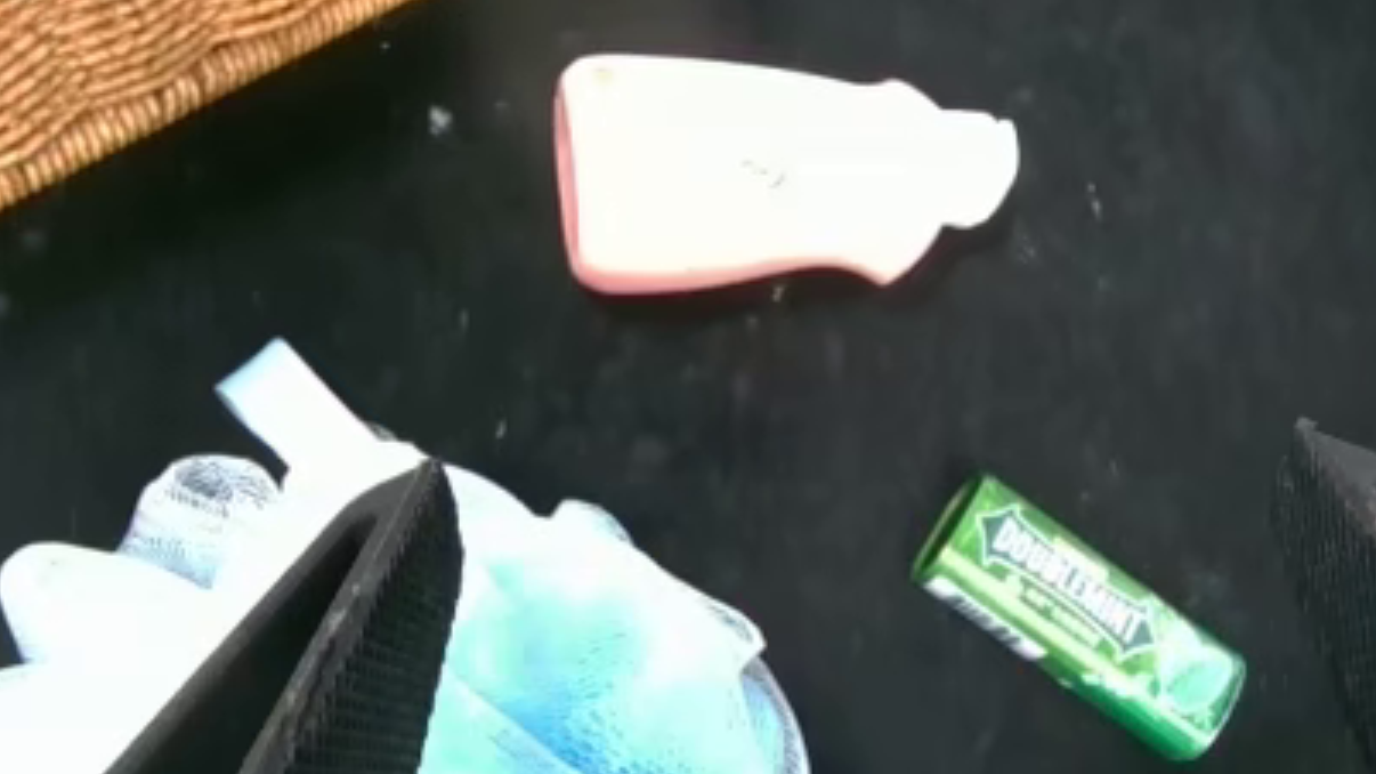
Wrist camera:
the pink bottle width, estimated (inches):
2
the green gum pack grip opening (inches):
1
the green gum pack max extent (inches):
3
